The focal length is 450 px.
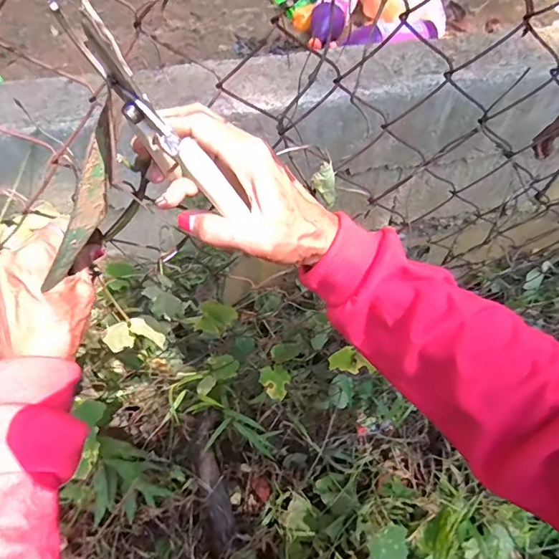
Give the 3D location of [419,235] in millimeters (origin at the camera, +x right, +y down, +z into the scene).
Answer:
(351, -110, 1127)

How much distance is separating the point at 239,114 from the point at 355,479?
828 mm

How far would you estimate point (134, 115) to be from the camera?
211 millimetres

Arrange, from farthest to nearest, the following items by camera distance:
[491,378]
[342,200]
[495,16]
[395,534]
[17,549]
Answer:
[495,16], [342,200], [395,534], [491,378], [17,549]

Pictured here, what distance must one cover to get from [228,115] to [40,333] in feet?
1.870

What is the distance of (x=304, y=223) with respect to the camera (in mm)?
269

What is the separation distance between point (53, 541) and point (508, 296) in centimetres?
128.9

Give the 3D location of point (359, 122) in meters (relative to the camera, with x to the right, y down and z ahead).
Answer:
(0.142, -0.279, 0.802)

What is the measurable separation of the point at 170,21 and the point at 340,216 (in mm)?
1053

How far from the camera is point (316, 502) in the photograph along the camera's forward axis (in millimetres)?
1031

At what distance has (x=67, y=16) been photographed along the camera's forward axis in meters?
1.056

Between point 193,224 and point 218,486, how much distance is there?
0.779 m

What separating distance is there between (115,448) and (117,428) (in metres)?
0.172

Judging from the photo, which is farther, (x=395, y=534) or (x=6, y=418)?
(x=395, y=534)

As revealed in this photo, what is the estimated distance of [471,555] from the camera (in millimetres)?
944

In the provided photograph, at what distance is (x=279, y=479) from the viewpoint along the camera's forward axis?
1030 millimetres

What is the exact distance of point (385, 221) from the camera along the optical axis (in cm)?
106.7

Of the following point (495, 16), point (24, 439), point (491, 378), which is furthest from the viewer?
point (495, 16)

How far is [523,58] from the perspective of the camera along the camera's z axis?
2.679 ft

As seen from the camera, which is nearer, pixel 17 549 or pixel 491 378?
pixel 17 549

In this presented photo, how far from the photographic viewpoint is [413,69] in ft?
2.662

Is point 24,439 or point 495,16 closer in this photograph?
point 24,439

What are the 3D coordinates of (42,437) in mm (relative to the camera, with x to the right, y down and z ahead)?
(-135, 90, 256)
